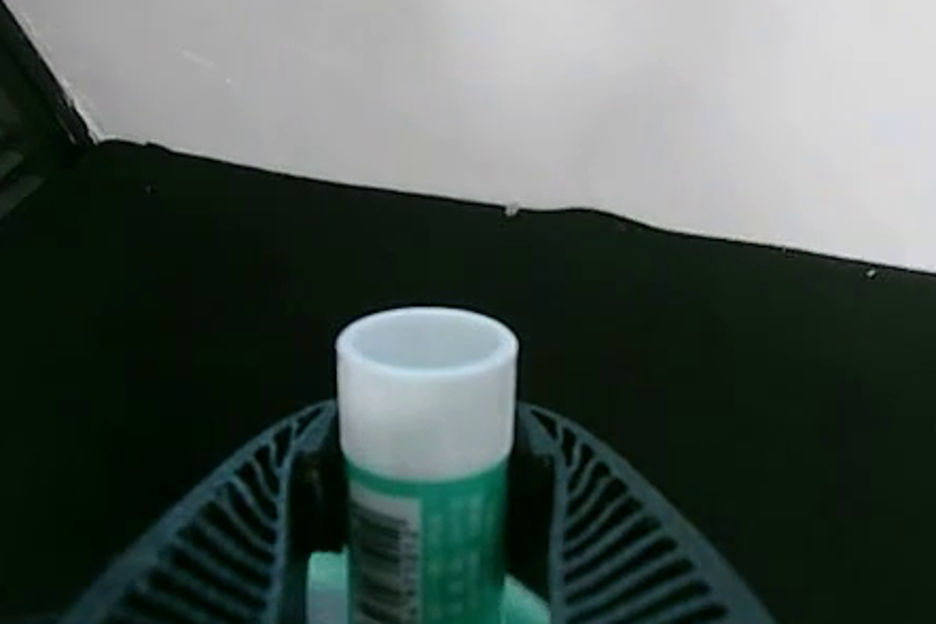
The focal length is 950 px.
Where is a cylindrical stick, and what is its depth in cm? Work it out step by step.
Pixel: (424, 576)
Edges: (346, 547), (502, 547)
Span in the image = 502 - 346 = 156 px
Actual span ≈ 2.0 cm
Depth = focal length * actual span / span in the image = 950 * 2.0 / 156 = 12.2 cm
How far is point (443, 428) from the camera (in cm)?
11.1
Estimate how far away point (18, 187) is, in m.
0.617
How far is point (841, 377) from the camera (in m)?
0.389
